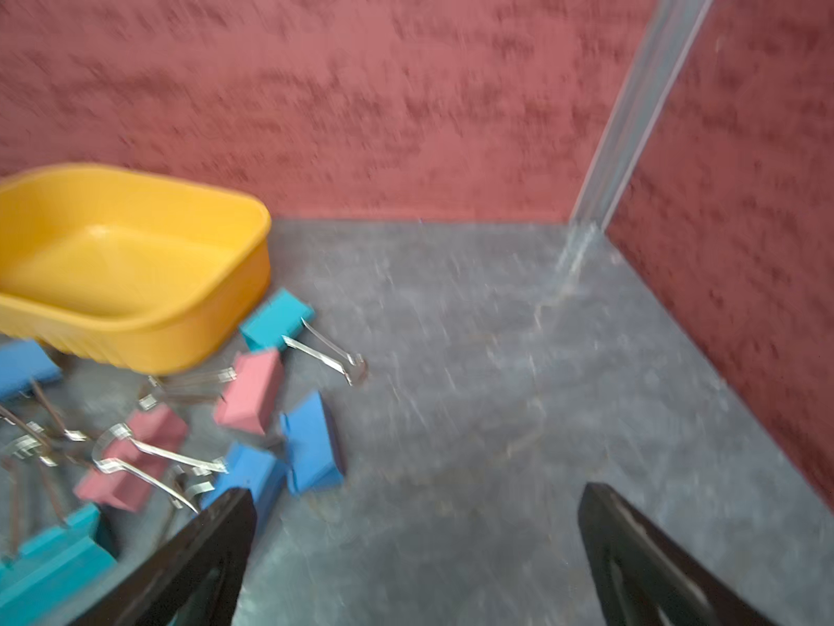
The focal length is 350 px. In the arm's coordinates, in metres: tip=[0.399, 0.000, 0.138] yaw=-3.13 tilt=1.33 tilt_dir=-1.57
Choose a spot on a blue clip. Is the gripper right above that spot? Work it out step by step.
Blue clip: at (313, 445)
Where the gripper would land: (402, 621)
Gap right in the picture ≈ -0.060 m
Gap up in the picture ≈ 0.078 m
Picture right, in the arm's axes = (cos(yaw), sin(yaw)) = (cos(-3.13), sin(-3.13)) = (-1.000, -0.012)
Picture up, in the arm's axes = (-sin(yaw), cos(yaw)) = (0.012, -1.000)
Move = gap right × picture right + gap up × picture up = -0.060 × (-1.000, -0.012) + 0.078 × (0.012, -1.000) = (0.061, -0.077) m
Target = tip + move = (0.399, 0.000) + (0.061, -0.077) = (0.460, -0.077) m
Distance to move = √(0.061² + (-0.077)²) = 0.098 m
Lined up (within 0.02 m)? 0.098 ≥ 0.02, so no
